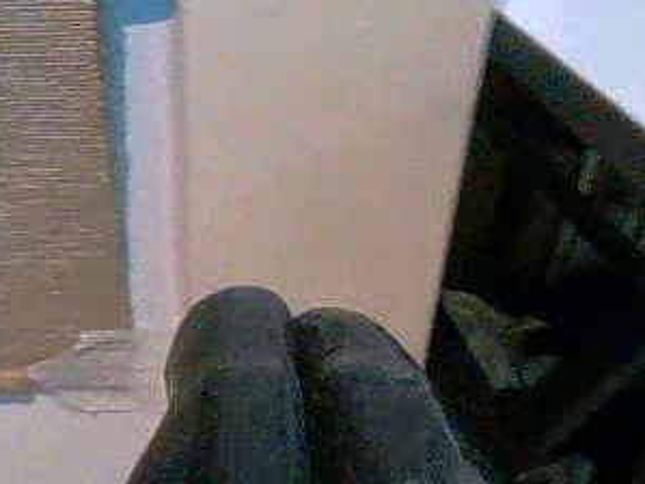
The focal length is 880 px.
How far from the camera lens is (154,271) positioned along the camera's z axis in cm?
30.8

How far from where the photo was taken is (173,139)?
11.02 inches

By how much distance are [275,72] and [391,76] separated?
0.120ft

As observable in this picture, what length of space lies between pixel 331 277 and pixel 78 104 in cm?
10.9

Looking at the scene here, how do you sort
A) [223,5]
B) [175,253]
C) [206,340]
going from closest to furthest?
[206,340]
[223,5]
[175,253]

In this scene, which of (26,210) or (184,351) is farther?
(26,210)

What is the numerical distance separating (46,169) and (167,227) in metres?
0.048

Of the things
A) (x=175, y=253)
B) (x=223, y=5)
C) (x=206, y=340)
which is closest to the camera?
(x=206, y=340)

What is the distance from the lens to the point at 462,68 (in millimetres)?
280

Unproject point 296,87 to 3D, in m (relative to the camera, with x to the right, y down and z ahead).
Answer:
(-0.008, -0.046, 0.269)

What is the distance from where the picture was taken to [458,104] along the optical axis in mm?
287

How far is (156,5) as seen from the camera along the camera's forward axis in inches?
10.10

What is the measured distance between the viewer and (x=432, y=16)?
0.878 feet

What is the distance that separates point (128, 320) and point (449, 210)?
4.80 inches

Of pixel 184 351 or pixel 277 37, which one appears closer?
pixel 184 351

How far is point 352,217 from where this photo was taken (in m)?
0.302

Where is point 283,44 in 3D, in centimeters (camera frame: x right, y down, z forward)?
(-1.2, -5.8, 26.1)

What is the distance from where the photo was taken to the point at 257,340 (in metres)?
0.079

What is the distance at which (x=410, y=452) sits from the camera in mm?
67

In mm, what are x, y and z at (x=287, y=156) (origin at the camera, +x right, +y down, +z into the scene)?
(-11, -27, 282)

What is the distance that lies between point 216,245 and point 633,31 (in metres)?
0.147

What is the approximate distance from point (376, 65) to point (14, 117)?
110 millimetres

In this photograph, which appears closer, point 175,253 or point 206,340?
point 206,340
